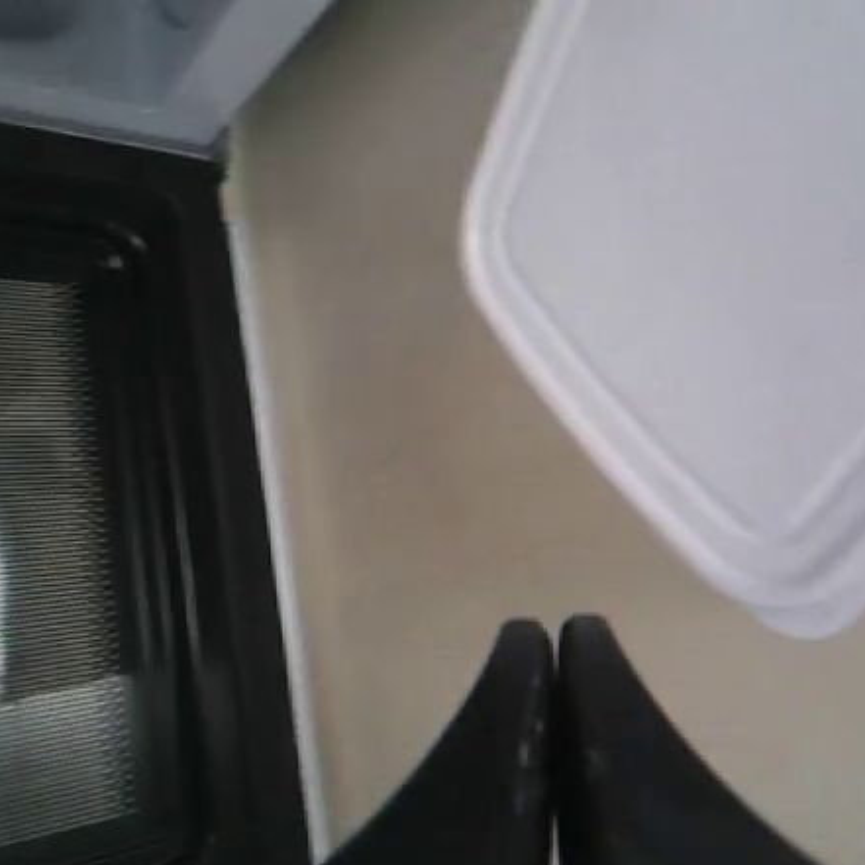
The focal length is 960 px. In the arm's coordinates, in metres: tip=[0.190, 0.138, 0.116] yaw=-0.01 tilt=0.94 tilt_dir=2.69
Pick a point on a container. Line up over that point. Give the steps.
Container: at (814, 257)
Spot straight below the gripper: (848, 626)
Offset right in the picture ≈ -0.007 m
Offset up in the picture ≈ 0.062 m
Picture right, in the arm's axes = (cos(yaw), sin(yaw)) = (cos(-0.01), sin(-0.01)) = (1.000, -0.010)
Picture up, in the arm's axes = (-sin(yaw), cos(yaw)) = (0.010, 1.000)
Move = offset right × picture right + offset up × picture up = -0.007 × (1.000, -0.010) + 0.062 × (0.010, 1.000) = (-0.006, 0.062) m
New position = tip + move = (0.190, 0.138) + (-0.006, 0.062) = (0.184, 0.200) m
Length of the move = √((-0.006)² + 0.062²) = 0.062 m
Lined up before moving (within 0.02 m)? 0.062 ≥ 0.02, so no
